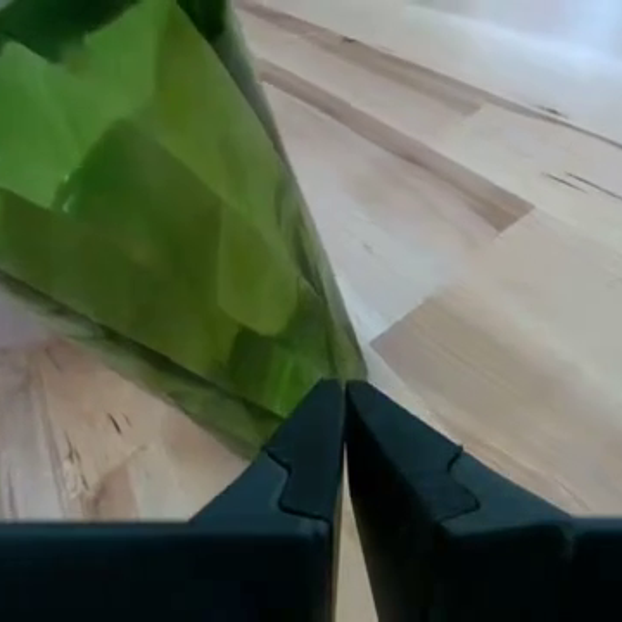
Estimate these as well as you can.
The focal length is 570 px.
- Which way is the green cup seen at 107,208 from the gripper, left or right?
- Pretty sure it's left.
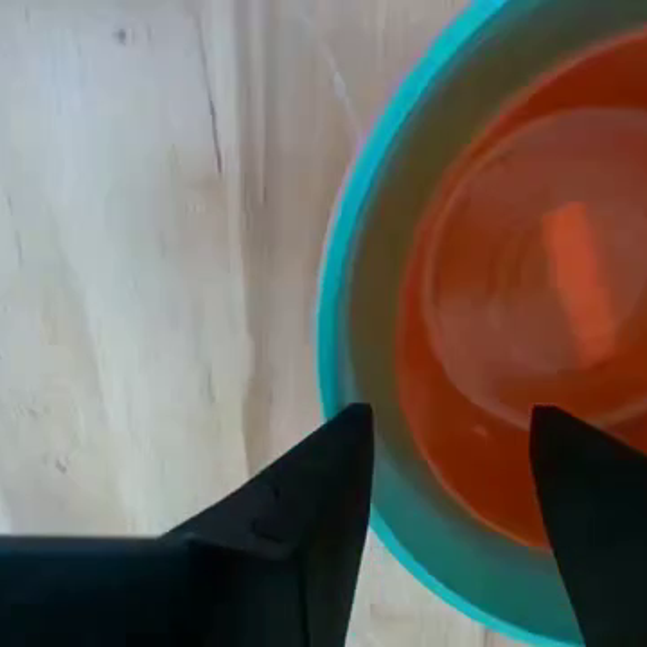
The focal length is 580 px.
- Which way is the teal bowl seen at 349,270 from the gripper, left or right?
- Pretty sure it's left.
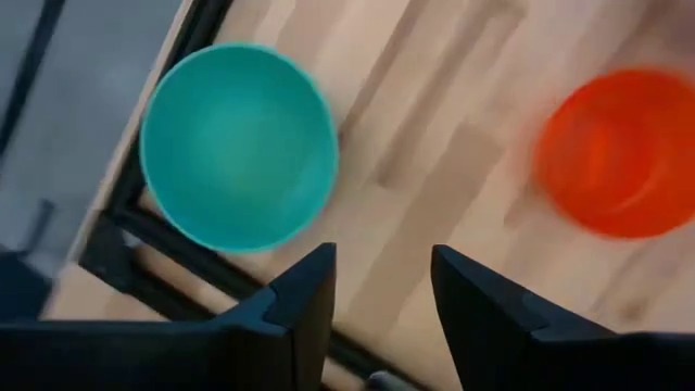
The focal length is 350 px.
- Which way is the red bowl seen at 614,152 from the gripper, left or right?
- Pretty sure it's right.
